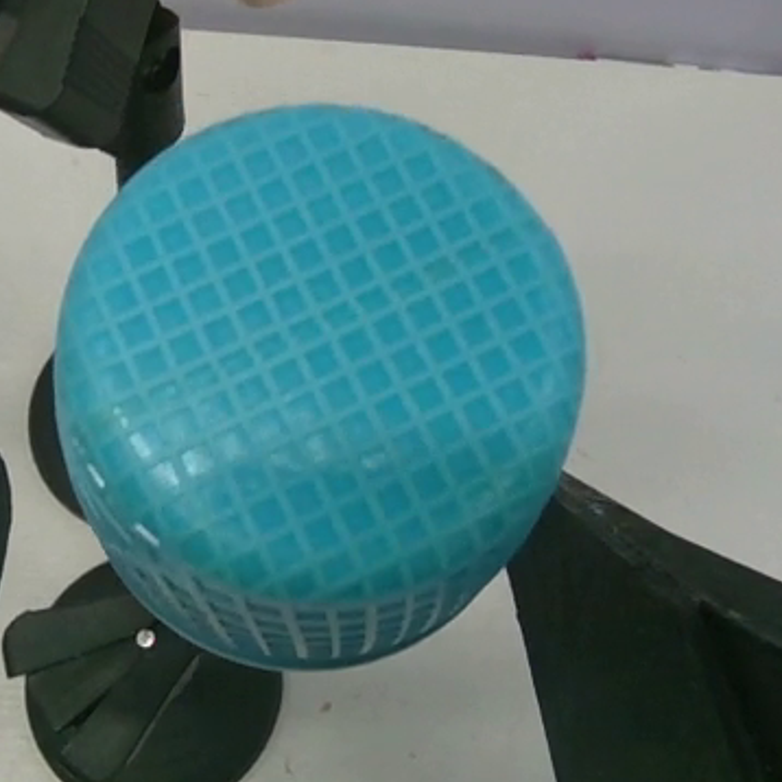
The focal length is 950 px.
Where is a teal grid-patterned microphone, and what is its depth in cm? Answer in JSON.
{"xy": [322, 359], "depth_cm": 10.8}
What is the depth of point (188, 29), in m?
0.55
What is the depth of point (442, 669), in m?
0.43
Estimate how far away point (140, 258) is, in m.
0.11
